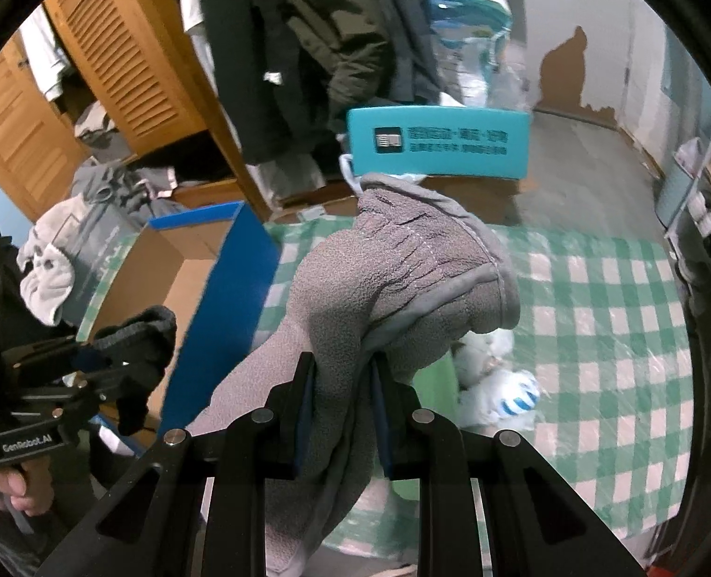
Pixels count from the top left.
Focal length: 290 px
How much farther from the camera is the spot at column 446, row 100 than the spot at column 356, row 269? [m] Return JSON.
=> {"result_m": 0.327}
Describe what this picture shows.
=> A black two-fingered gripper is at a grey fabric item in a cluttered room, with open boxes, hanging clothes and a checked cloth around it.
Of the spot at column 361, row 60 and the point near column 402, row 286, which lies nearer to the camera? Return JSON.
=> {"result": "point near column 402, row 286"}
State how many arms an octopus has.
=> An octopus has eight arms.
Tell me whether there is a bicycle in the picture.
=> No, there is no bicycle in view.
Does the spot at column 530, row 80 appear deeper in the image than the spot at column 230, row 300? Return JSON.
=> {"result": true}
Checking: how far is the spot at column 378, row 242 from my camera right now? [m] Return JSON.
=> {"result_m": 0.112}
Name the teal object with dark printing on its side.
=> A box
